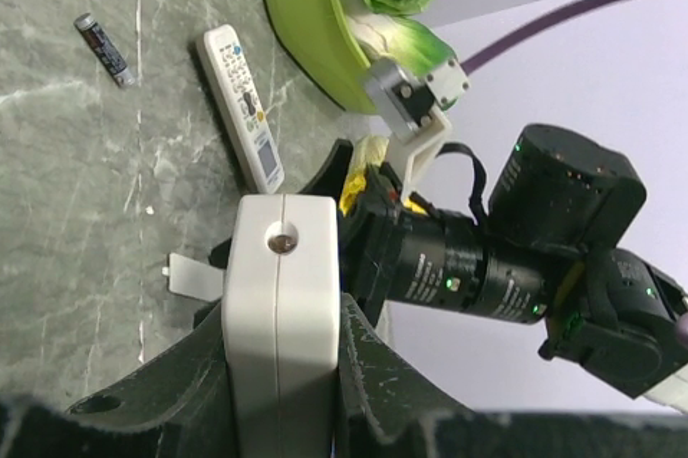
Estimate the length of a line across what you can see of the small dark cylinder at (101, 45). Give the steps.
Physical span: about 4.3 cm
Edge pixels: (80, 16), (129, 84)
Span in pixels = sqrt((129 - 80)^2 + (84 - 16)^2) = 84 px
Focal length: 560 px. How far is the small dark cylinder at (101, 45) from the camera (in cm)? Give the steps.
Distance from the camera = focal length * physical span / span in pixels = 560 * 4.3 / 84 = 28.7 cm
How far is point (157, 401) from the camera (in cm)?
7.8
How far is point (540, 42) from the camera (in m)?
0.907
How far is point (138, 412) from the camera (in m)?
0.074
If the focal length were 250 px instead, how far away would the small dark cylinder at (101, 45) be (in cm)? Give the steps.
Distance from the camera = focal length * physical span / span in pixels = 250 * 4.3 / 84 = 12.8 cm
